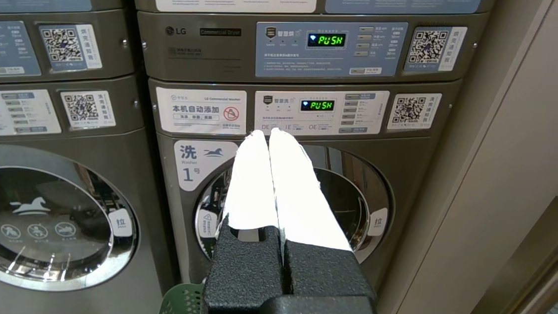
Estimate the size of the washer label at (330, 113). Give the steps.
Real span: about 27.8 cm
Opposite edges: (255, 113), (384, 113)
Apparent span = 384 - 255 = 129 px
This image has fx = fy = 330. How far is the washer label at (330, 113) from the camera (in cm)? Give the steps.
Distance from the camera = focal length * real span / apparent span = 330 * 27.8 / 129 = 71.1 cm
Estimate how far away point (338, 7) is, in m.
0.570
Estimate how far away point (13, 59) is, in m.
0.622
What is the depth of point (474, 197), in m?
0.837
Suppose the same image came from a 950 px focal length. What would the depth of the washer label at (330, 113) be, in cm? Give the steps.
Distance from the camera = focal length * real span / apparent span = 950 * 27.8 / 129 = 204.7 cm
